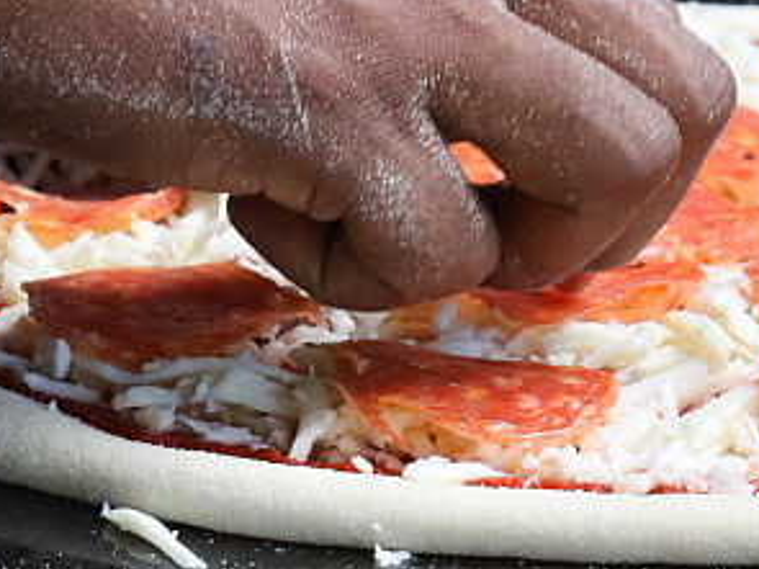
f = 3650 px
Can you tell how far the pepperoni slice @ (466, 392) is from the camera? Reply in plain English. Roughly 54.9 centimetres.
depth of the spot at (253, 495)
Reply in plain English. About 52.8 centimetres from the camera.
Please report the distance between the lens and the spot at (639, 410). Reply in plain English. Maybe 55.4 centimetres.
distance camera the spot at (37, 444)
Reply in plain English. Depth: 54.0 centimetres.
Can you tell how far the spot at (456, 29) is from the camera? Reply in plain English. I'd say 51.1 centimetres.
